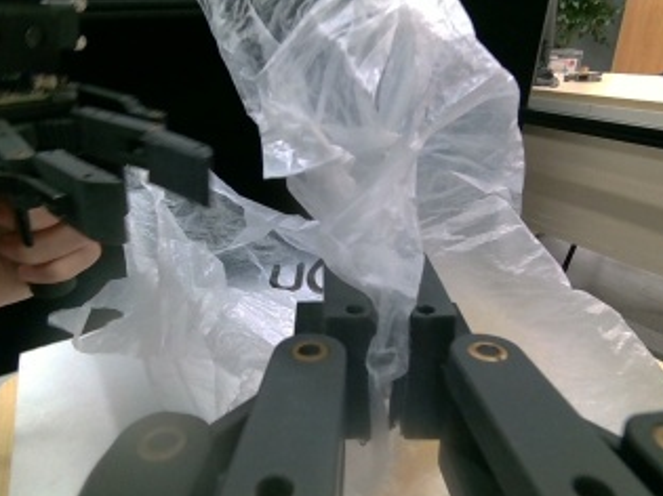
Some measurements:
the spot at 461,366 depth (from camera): 2.7 in
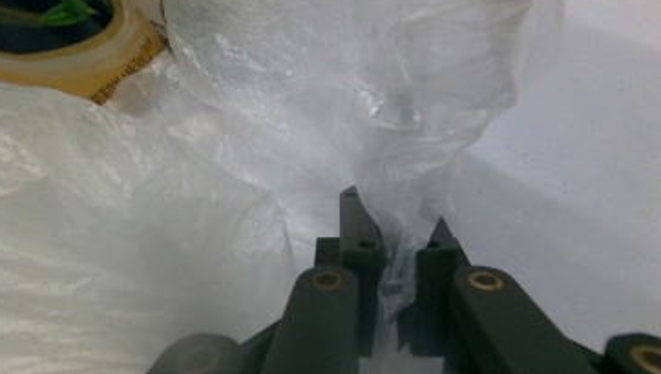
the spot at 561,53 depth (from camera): 5.1 in
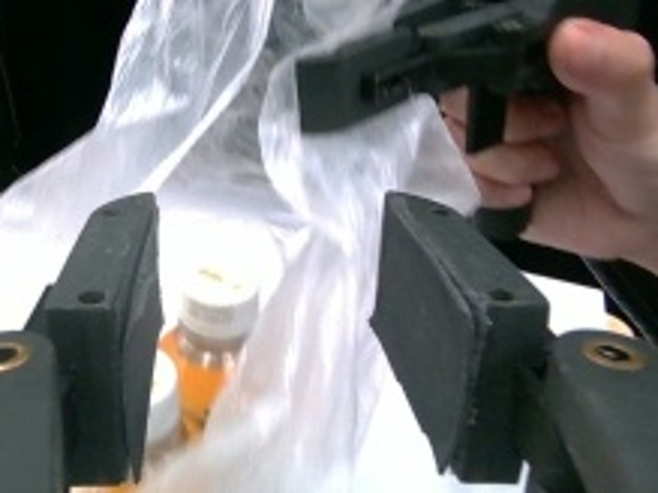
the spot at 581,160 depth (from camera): 10.7 in
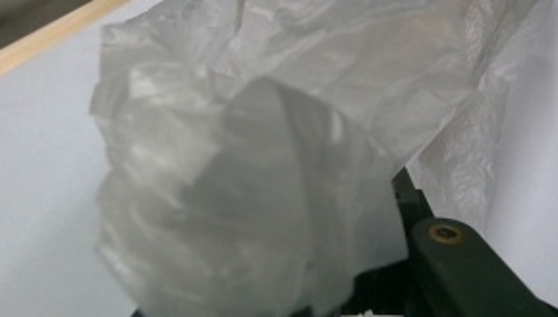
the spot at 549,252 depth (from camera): 9.4 in
